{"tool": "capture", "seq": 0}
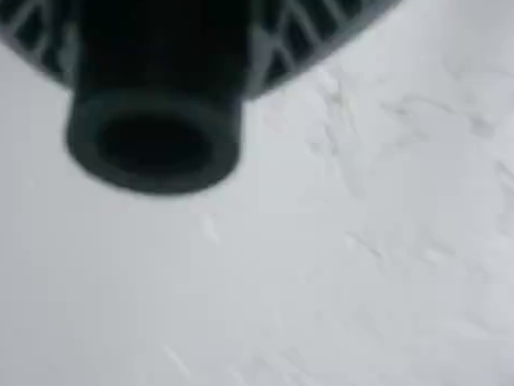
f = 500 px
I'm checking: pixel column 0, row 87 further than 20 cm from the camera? Yep
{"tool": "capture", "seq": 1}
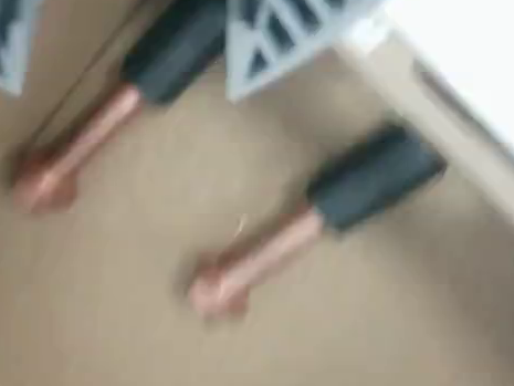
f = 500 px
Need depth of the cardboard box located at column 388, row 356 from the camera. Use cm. 20.5 cm from the camera.
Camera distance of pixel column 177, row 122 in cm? Roughly 21.3 cm from the viewpoint.
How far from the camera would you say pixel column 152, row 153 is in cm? That's 21.6 cm.
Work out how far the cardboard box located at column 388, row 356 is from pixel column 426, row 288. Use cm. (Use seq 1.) My estimate is 3.2 cm.
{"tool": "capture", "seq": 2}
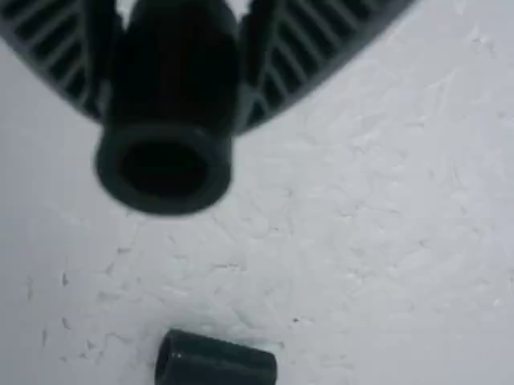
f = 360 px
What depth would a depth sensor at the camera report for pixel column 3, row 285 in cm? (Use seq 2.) It's about 26.7 cm away.
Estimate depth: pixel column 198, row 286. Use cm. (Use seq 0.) Its depth is about 27.5 cm.
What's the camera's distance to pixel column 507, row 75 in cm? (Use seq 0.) That's 24.6 cm.
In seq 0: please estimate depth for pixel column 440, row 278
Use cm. About 26.1 cm from the camera.
